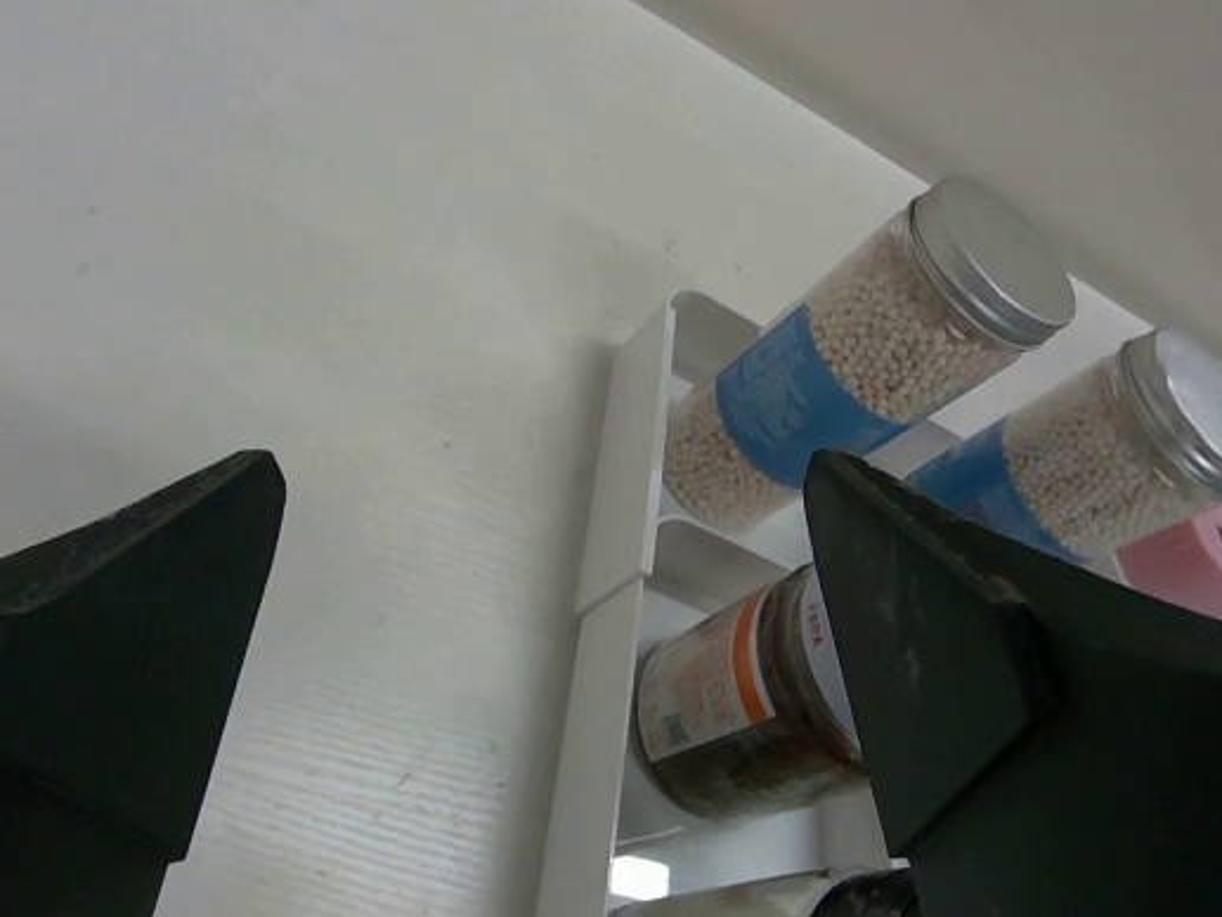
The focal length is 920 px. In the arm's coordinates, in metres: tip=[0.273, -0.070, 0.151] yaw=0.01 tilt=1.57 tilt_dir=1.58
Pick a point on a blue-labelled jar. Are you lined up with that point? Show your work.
Blue-labelled jar: at (956, 287)
Where the gripper would land if lowered straight down: (281, 728)
Offset right in the image ≈ 0.130 m
Offset up in the image ≈ 0.104 m
Image right, in the arm's axes = (cos(yaw), sin(yaw)) = (cos(0.01), sin(0.01)) = (1.000, 0.010)
Image up, in the arm's axes = (-sin(yaw), cos(yaw)) = (-0.010, 1.000)
Move = offset right × image right + offset up × image up = 0.130 × (1.000, 0.010) + 0.104 × (-0.010, 1.000) = (0.129, 0.105) m
New position = tip + move = (0.273, -0.070) + (0.129, 0.105) = (0.402, 0.035) m
Distance to move = √(0.129² + 0.105²) = 0.166 m
Lined up (within 0.02 m)? 0.166 ≥ 0.02, so no
